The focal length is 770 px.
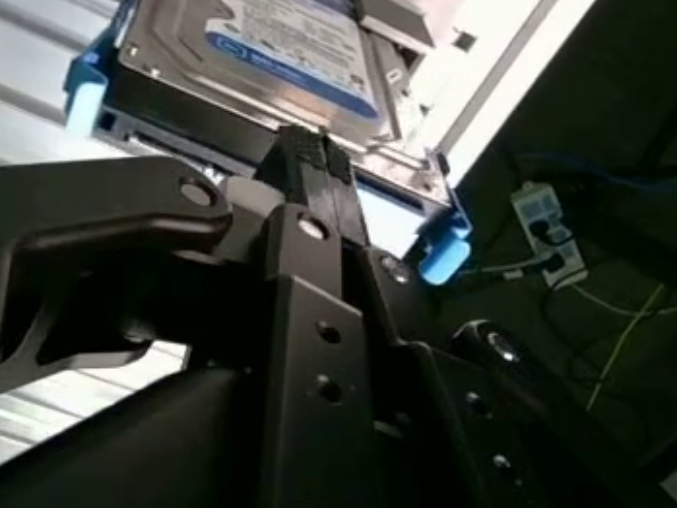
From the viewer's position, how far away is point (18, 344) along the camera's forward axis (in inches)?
3.59

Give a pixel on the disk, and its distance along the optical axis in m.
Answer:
[266, 39], 0.244 m

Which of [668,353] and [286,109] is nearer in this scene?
[286,109]

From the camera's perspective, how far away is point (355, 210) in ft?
0.479

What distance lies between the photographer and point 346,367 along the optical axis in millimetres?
92

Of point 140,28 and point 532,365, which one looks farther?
point 140,28

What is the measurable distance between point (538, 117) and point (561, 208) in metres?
0.187

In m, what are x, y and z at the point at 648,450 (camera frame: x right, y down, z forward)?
(0.707, 0.450, 1.844)

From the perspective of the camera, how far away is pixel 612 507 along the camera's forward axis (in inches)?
4.03

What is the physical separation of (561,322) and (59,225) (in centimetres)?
157.8

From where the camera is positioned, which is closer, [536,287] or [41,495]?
[41,495]

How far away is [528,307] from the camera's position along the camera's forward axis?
5.109 feet

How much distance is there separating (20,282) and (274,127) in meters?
0.125

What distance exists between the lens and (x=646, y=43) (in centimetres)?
125.2

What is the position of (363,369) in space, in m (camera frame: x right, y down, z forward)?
(0.003, 0.014, 0.094)

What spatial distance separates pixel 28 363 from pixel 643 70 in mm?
1334

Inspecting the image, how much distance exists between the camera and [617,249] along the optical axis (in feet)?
4.748

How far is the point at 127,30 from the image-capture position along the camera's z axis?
7.90 inches
